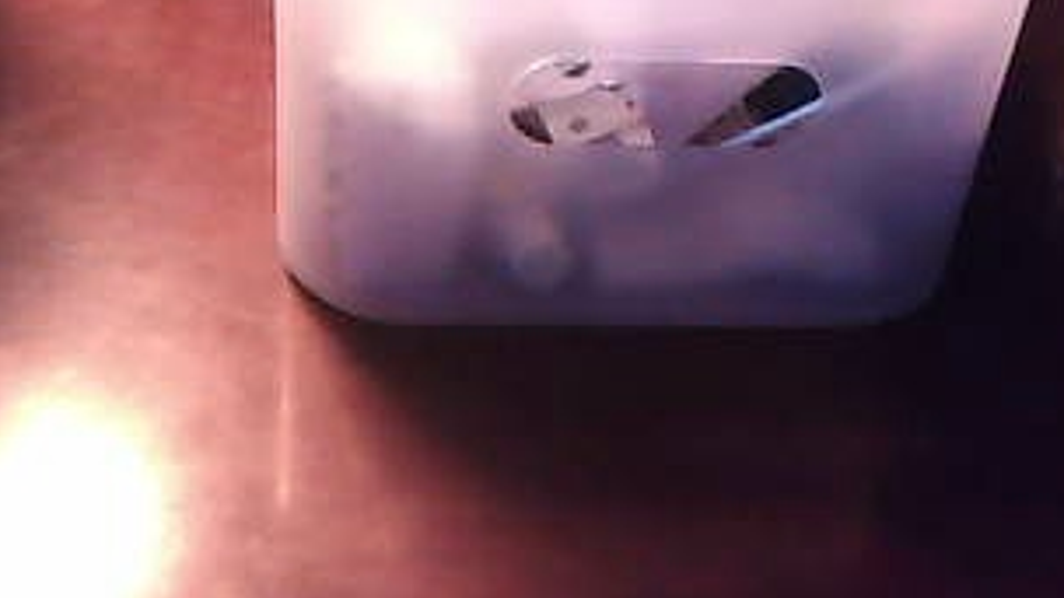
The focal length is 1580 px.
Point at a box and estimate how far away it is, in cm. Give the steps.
Location: (516, 145)
Opposite edges: (278, 91), (988, 115)
Size in the image = √((988 - 278)² + (115 - 91)²) = 710 px
Physical size ≈ 14.0 cm
Depth = focal length · physical size / size in the image = 1580 · 14.0 / 710 = 31.2 cm
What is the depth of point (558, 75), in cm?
29.7
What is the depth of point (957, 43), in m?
0.30
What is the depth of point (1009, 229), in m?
0.37
